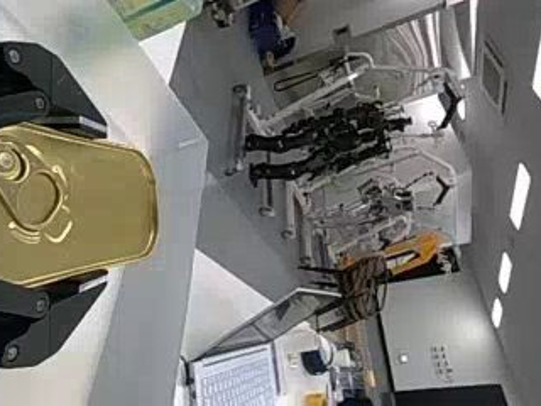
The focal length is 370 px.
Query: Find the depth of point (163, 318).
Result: Maybe 0.3 m.
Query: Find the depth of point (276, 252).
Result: Maybe 3.5 m.
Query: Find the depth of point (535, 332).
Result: Maybe 5.2 m.
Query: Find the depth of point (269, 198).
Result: Maybe 3.4 m.
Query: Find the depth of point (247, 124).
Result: Maybe 3.3 m.
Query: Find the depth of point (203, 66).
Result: Maybe 3.0 m.
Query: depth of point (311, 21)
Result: Approximately 4.5 m.
